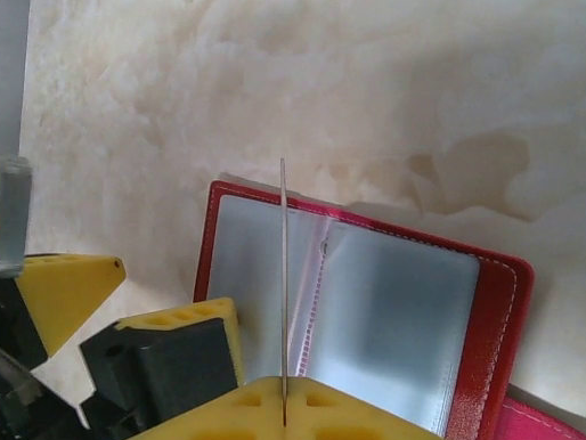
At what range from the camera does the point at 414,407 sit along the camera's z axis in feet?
0.493

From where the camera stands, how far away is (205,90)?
25.0 cm

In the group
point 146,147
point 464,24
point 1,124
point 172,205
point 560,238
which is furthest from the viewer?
point 1,124

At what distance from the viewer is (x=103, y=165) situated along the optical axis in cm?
34.0

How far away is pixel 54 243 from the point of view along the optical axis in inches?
16.14

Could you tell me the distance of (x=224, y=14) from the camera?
24.1 centimetres

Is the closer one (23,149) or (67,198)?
(67,198)

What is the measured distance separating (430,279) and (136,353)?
100 mm

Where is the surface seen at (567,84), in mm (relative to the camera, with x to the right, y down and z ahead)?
(78, -38, 128)

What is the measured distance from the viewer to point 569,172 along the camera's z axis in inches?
4.99

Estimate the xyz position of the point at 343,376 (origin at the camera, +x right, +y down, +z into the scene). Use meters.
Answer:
(0.019, 0.059, 0.169)

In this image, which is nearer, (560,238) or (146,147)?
(560,238)

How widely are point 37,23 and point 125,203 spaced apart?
0.294 meters

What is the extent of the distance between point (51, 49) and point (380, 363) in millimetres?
442

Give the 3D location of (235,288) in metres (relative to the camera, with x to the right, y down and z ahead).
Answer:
(-0.027, 0.033, 0.212)

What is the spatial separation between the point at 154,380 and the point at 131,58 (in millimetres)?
246

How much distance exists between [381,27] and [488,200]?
0.257 feet

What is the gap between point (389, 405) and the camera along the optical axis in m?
0.156

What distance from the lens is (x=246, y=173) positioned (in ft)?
0.733

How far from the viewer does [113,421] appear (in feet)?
0.469

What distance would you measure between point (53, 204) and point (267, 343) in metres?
0.314

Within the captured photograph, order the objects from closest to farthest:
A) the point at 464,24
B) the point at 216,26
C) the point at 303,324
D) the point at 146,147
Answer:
the point at 464,24 → the point at 303,324 → the point at 216,26 → the point at 146,147

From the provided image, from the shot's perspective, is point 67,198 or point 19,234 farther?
point 67,198
